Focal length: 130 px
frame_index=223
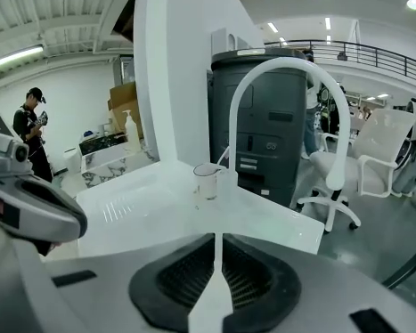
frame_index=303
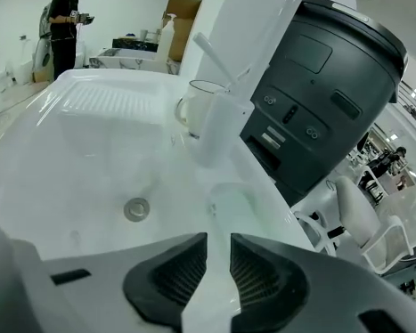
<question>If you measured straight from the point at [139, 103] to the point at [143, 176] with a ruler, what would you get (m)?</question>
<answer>Around 0.228 metres, point to point.</answer>
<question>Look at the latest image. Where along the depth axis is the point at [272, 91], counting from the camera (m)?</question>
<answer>Its depth is about 0.496 metres.</answer>
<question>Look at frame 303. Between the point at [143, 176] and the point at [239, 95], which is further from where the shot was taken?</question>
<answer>The point at [143, 176] sits farther back.</answer>
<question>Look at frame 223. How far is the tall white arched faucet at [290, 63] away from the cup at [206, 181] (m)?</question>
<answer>Close to 0.324 metres.</answer>
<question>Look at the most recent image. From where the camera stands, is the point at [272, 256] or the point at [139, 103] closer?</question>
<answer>Going with the point at [272, 256].</answer>
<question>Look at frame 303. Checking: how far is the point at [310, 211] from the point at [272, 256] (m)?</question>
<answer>Around 1.284 metres, point to point.</answer>
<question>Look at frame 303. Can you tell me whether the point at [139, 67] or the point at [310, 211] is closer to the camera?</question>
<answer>That would be the point at [139, 67].</answer>
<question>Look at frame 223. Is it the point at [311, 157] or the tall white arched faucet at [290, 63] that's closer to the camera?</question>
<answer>The tall white arched faucet at [290, 63], it seems.</answer>
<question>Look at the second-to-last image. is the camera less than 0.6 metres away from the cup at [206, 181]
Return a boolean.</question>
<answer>true</answer>
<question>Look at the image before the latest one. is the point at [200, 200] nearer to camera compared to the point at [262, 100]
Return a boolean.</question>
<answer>true</answer>
